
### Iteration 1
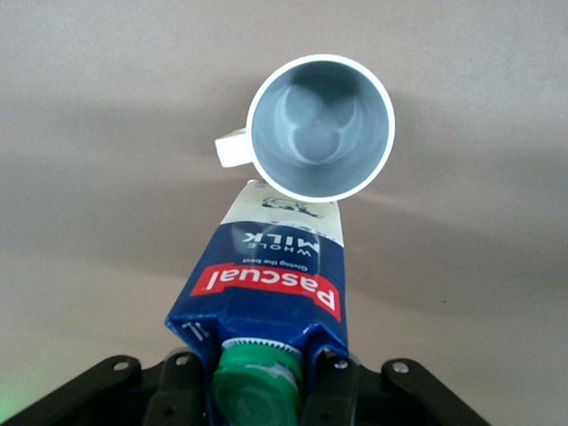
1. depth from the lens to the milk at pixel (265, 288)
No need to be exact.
0.13 m.
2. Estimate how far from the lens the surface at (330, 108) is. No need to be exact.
0.28 m.
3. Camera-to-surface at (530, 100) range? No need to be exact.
0.26 m.

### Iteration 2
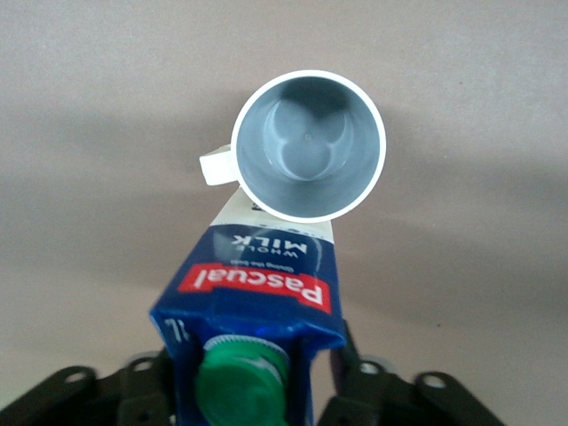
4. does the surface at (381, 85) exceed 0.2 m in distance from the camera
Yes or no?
Yes.
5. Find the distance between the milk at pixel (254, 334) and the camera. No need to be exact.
0.11 m.
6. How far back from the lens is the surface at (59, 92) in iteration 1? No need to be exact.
0.29 m.
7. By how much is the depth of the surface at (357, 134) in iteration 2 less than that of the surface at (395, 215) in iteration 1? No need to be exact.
0.05 m.

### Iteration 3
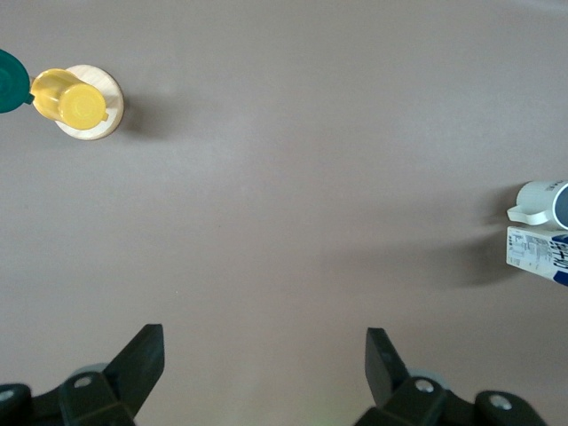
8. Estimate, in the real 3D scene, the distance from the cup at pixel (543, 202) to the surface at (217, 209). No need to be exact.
0.56 m.
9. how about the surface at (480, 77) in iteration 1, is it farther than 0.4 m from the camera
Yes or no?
No.
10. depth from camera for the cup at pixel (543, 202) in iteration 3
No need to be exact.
0.56 m.
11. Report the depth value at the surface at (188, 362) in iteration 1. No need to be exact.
0.12 m.
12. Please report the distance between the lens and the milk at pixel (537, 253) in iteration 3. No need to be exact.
0.57 m.
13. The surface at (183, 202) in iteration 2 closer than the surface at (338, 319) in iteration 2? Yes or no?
No.
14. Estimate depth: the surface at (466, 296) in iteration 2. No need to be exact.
0.31 m.
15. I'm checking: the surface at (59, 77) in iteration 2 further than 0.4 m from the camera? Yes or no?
No.
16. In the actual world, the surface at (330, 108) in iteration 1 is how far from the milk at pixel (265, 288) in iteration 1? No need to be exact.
0.20 m.
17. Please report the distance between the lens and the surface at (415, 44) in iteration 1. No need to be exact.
0.26 m.
